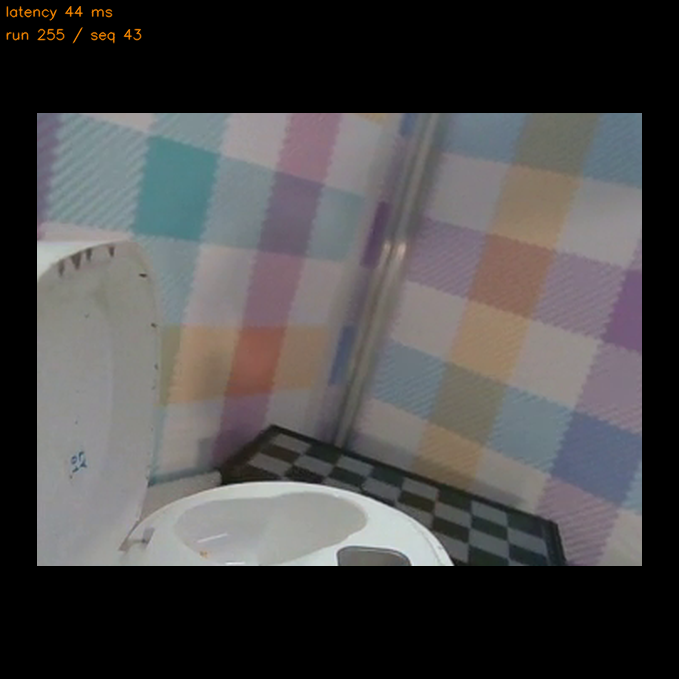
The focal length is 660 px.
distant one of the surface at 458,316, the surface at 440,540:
surface at 458,316
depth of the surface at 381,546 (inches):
3
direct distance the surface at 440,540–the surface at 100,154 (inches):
19
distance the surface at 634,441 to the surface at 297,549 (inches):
31
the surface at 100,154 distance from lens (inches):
21
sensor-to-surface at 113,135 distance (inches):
21
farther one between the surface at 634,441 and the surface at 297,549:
surface at 634,441
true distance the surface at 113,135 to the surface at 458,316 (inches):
20
